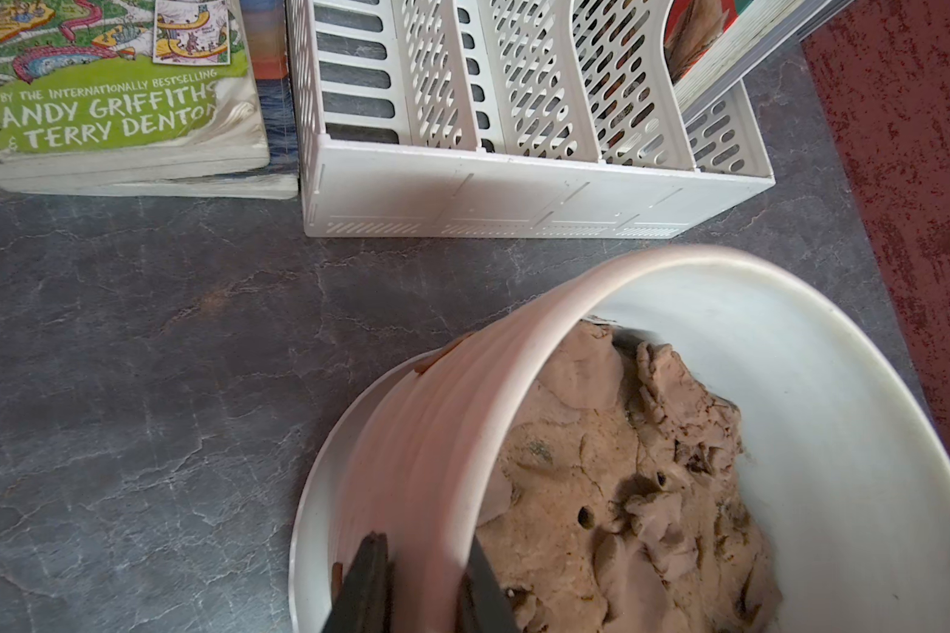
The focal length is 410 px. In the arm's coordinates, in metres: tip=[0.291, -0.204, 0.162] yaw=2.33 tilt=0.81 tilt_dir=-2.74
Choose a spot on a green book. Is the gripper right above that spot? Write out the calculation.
Green book: pixel (110, 90)
Where the gripper would land: (420, 553)
Offset right in the image: about -0.124 m
Offset up in the image: about 0.184 m
Image right, in the arm's axes = (cos(yaw), sin(yaw)) = (cos(2.33), sin(2.33)) = (-0.688, 0.725)
Image up, in the arm's axes = (-sin(yaw), cos(yaw)) = (-0.725, -0.688)
Move = offset right * image right + offset up * image up = -0.124 * (-0.688, 0.725) + 0.184 * (-0.725, -0.688) = (-0.048, -0.216) m
Goal = tip + move = (0.291, -0.204) + (-0.048, -0.216) = (0.243, -0.420) m
Distance to move = sqrt((-0.048)^2 + (-0.216)^2) = 0.221 m
Lined up (within 0.02 m)? 0.221 >= 0.02, so no
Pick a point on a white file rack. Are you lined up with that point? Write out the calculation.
White file rack: pixel (430, 133)
Where the gripper would land: (420, 553)
Offset right in the image: about 0.051 m
Offset up in the image: about 0.209 m
Image right, in the arm's axes = (cos(yaw), sin(yaw)) = (cos(2.33), sin(2.33)) = (-0.688, 0.725)
Image up, in the arm's axes = (-sin(yaw), cos(yaw)) = (-0.725, -0.688)
Move = offset right * image right + offset up * image up = 0.051 * (-0.688, 0.725) + 0.209 * (-0.725, -0.688) = (-0.187, -0.107) m
Goal = tip + move = (0.291, -0.204) + (-0.187, -0.107) = (0.104, -0.311) m
Distance to move = sqrt((-0.187)^2 + (-0.107)^2) = 0.215 m
Lined up (within 0.02 m)? 0.215 >= 0.02, so no
